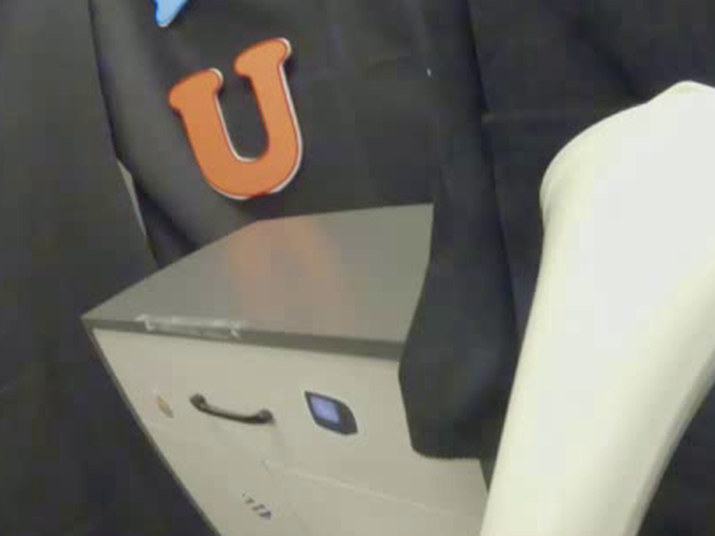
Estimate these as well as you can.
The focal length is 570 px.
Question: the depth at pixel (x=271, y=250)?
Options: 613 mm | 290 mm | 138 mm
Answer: 613 mm

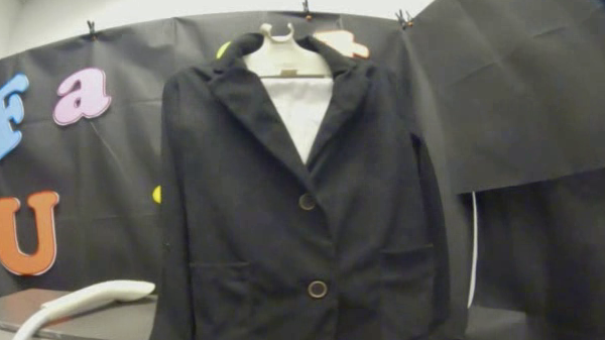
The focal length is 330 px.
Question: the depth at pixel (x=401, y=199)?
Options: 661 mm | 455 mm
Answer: 455 mm

